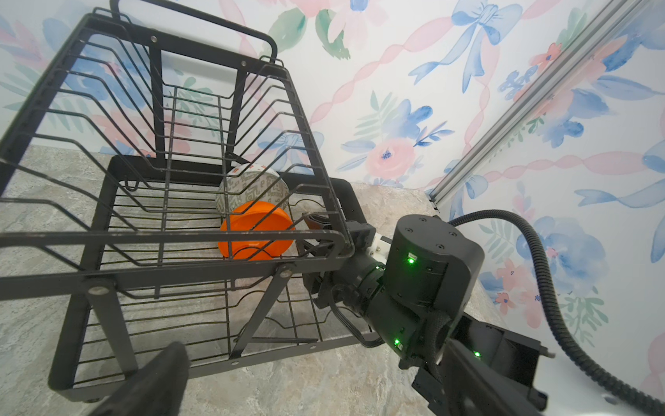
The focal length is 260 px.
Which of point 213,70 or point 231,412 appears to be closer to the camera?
point 231,412

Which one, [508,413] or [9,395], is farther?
[9,395]

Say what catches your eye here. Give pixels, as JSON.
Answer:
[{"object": "black wire dish rack", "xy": [150, 244]}]

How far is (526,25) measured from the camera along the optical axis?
0.52 meters

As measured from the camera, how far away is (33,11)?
11.64 inches

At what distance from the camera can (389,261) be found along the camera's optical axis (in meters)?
0.22

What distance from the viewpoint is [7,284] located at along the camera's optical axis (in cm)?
10.4

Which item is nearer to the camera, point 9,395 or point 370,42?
point 9,395

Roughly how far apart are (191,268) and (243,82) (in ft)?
0.88

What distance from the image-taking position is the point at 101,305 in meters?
0.13

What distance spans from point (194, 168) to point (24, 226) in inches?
8.61

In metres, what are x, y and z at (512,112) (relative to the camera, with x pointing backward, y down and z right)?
(-0.661, -0.215, 0.430)

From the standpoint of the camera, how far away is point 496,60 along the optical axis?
0.55 metres

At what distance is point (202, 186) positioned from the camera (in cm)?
45.2

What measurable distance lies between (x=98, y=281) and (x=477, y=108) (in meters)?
0.73

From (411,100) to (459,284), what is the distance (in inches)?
18.31

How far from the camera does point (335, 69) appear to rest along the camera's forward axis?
46.8 cm

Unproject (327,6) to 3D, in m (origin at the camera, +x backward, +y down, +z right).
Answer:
(-0.395, -0.285, -0.009)
